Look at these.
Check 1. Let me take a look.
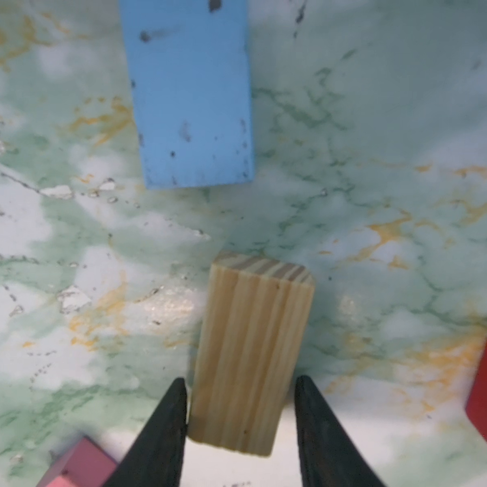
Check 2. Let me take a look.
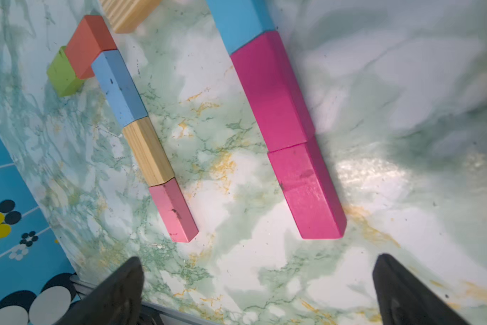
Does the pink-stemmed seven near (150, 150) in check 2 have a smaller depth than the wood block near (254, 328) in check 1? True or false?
False.
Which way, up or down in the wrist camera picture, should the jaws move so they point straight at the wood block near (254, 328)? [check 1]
Up.
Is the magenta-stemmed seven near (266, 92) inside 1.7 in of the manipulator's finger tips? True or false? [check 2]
False.
